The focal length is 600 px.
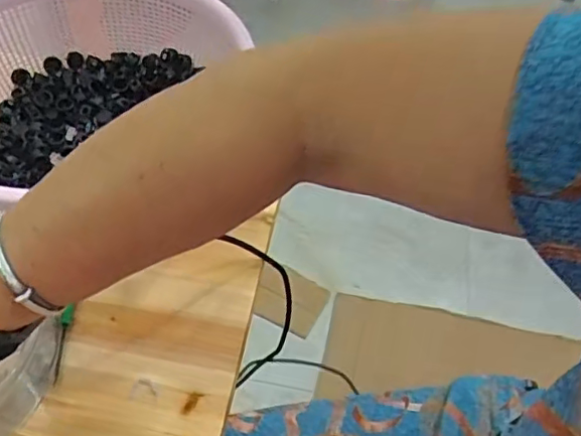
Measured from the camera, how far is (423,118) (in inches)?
10.40

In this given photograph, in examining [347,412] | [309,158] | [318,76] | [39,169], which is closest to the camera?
[318,76]

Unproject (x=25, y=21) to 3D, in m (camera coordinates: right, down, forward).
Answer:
(-0.250, -0.186, 0.558)

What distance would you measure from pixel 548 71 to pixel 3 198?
0.322 metres

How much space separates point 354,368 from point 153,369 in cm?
139.4

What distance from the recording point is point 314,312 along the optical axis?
56.46 inches

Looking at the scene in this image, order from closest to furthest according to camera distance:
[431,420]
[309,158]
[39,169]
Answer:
[309,158] < [39,169] < [431,420]

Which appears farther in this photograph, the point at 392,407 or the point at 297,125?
the point at 392,407

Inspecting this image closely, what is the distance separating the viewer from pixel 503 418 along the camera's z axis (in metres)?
0.544

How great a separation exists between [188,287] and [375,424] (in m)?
0.277

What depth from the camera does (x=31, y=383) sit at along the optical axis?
1.299 ft

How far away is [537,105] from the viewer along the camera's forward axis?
0.722 feet

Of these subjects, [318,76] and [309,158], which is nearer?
[318,76]

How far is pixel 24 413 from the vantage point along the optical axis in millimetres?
389

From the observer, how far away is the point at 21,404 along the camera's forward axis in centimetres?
38.9

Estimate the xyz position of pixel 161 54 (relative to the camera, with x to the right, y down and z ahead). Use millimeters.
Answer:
(-126, -159, 585)

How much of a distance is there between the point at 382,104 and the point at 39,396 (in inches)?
11.94

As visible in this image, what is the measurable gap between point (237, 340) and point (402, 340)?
1.331m

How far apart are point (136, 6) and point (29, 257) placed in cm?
36.6

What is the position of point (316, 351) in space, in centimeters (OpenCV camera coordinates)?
(5.9, 30.8, 137.7)

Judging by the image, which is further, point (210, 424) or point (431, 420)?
point (431, 420)

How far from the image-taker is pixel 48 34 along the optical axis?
1.867ft

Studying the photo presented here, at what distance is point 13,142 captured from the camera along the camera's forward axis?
520 millimetres
